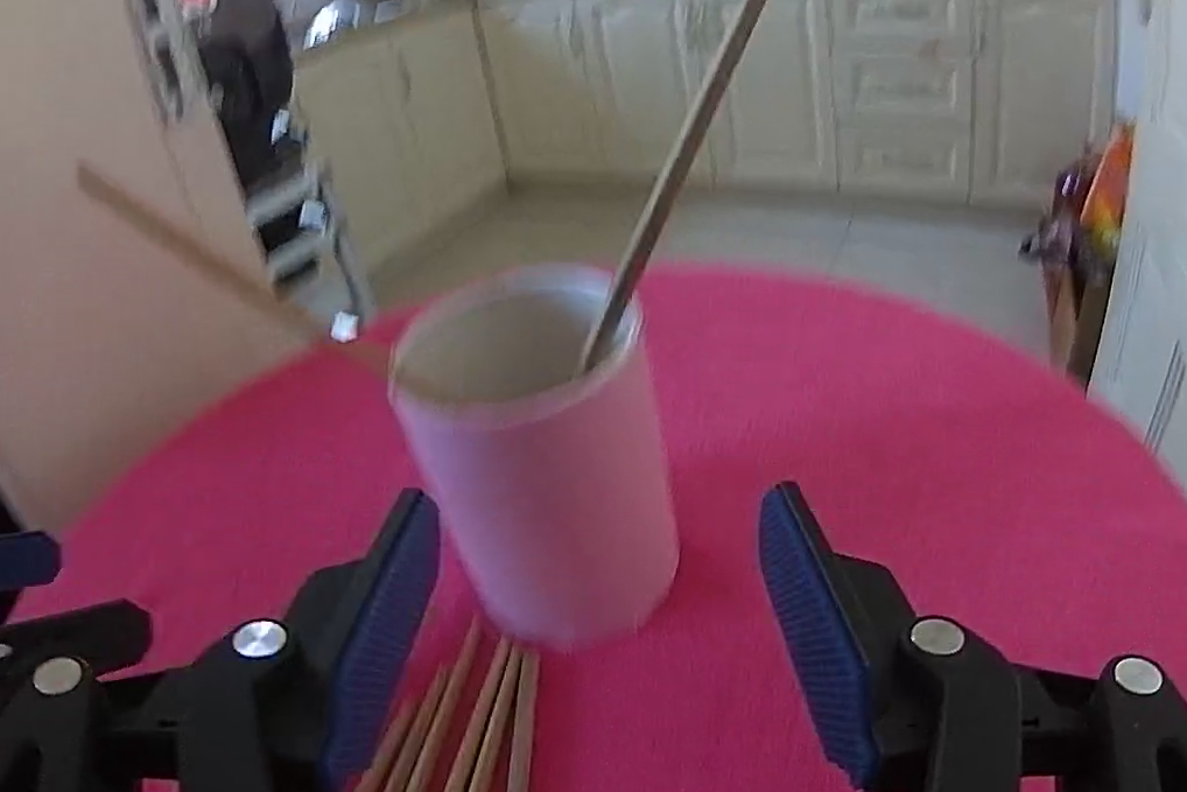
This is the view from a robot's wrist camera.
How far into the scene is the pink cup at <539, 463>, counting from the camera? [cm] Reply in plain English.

In this image, the depth of the pink cup at <539, 463> is roughly 20.1 cm.

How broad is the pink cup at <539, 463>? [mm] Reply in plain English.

The physical width of the pink cup at <539, 463> comes out to 75 mm.

